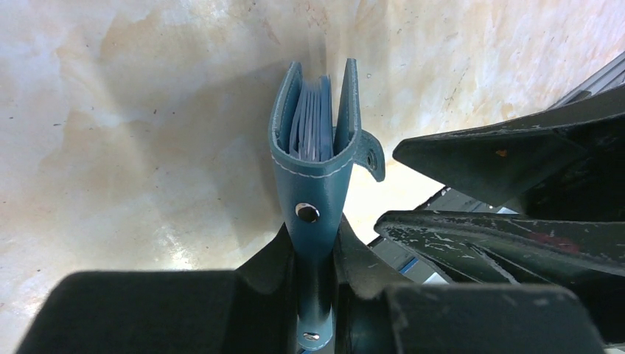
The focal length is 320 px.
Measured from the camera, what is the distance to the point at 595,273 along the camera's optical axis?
0.325 ft

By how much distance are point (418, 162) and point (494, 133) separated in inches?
1.40

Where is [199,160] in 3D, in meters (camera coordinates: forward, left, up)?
(0.130, 0.048, 0.007)

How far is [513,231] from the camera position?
104 mm

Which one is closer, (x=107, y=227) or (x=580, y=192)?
(x=107, y=227)

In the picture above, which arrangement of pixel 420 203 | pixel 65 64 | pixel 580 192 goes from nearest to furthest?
pixel 65 64 < pixel 580 192 < pixel 420 203

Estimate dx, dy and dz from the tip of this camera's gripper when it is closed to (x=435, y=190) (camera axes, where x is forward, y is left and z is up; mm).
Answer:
(135, -105, 7)

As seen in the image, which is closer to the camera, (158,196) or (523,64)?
(158,196)

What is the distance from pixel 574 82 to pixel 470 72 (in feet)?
0.92

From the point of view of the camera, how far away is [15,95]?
0.09m

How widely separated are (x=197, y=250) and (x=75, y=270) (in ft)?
0.15

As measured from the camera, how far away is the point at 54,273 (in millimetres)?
114

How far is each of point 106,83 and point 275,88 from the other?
0.204 feet

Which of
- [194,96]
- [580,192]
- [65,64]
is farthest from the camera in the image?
[580,192]

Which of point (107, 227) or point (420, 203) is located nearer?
point (107, 227)

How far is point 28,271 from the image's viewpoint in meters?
0.11

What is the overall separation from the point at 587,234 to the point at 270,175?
0.12 meters

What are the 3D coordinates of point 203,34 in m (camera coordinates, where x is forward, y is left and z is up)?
(0.110, 0.040, 0.050)

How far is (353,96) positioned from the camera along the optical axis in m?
0.10

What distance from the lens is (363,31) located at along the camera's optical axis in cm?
15.4

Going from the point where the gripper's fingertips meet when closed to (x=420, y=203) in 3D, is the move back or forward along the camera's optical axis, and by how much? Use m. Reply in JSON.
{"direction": "forward", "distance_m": 0.128}

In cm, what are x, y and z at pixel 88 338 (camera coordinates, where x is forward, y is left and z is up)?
(3.0, 2.2, -1.5)

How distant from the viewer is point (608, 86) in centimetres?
49.6

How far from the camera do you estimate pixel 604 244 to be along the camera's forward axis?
0.09 meters

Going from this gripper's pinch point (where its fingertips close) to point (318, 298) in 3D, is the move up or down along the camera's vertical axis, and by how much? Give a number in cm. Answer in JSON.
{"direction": "down", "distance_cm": 2.3}

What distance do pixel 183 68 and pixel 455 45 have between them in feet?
0.57

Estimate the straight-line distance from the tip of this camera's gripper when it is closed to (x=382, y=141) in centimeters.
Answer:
8.0
